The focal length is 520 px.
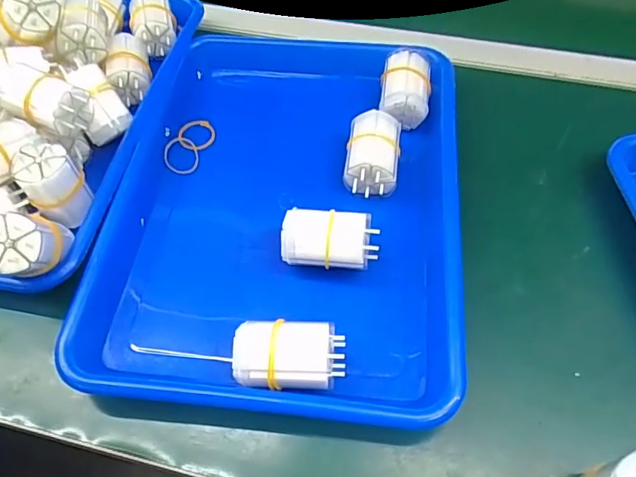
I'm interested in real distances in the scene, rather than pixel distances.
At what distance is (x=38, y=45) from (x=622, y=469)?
0.488 metres

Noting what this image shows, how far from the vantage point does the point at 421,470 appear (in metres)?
0.301

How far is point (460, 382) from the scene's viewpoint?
0.302 metres

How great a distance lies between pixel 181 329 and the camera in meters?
0.351

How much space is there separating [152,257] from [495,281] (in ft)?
0.817

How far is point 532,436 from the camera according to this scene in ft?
1.021

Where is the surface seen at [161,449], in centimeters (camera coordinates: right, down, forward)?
(-9.3, 12.5, 30.9)

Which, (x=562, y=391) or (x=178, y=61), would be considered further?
(x=178, y=61)

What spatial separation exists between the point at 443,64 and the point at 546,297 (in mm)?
217

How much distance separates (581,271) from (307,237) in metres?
0.200

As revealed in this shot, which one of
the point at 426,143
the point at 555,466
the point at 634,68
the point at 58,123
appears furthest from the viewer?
the point at 634,68

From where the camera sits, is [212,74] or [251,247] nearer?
[251,247]

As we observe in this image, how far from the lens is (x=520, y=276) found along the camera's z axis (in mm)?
373

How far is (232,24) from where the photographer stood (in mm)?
524

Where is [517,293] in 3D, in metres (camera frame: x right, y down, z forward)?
(0.140, 0.039, 0.366)

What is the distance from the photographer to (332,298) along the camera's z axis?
364 mm

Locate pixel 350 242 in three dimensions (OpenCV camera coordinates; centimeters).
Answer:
(2.2, 0.3, 34.6)

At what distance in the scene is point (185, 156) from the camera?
432 millimetres

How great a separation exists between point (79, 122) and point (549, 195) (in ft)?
1.189

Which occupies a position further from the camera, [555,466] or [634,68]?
[634,68]

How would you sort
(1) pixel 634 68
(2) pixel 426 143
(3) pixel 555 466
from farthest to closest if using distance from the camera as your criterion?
(1) pixel 634 68
(2) pixel 426 143
(3) pixel 555 466

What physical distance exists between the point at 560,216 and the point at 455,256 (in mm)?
112

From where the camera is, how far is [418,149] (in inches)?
16.49
